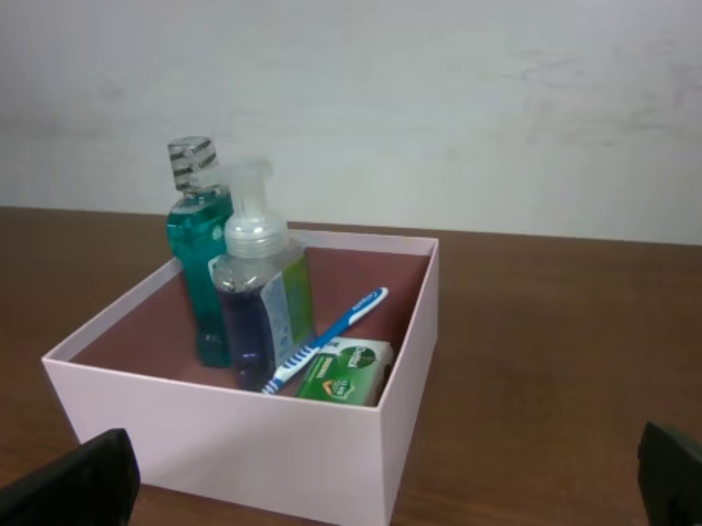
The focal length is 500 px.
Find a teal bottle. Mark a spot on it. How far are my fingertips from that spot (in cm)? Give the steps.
Where the fingertips would meet: at (373, 455), depth: about 9.5 cm
Teal bottle: at (201, 268), depth: about 36.2 cm
Ahead = object depth - fingertip depth = 36.2 - 9.5 = 26.7 cm
Right of the fingertips: about -12.7 cm
Down from the fingertips: about -3.9 cm
Straight-line distance = sqrt(ahead^2 + right^2 + down^2) = sqrt(26.7^2 + (-12.7)^2 + (-3.9)^2) = 29.8 cm
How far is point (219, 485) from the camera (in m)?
0.286
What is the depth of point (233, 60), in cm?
61.8
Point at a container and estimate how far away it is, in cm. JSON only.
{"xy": [242, 436], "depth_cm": 25.6}
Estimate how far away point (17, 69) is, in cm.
69.7
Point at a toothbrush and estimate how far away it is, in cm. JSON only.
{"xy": [334, 332], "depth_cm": 38.7}
